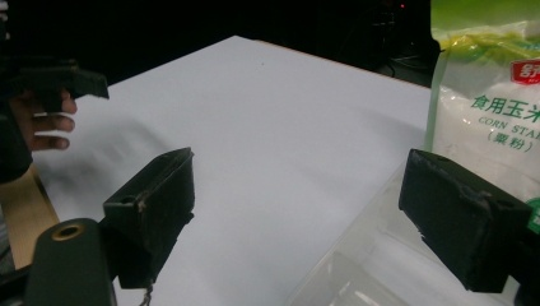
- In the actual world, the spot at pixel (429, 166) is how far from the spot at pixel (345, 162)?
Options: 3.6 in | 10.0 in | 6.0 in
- 10.0 in
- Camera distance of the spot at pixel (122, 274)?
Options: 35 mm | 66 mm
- 66 mm
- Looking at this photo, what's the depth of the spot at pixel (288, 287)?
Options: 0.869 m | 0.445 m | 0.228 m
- 0.228 m
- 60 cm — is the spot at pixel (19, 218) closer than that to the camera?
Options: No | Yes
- Yes
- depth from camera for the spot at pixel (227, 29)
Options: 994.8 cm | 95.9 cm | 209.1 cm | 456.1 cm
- 95.9 cm
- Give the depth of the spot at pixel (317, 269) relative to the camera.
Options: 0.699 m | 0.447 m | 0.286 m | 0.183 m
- 0.183 m
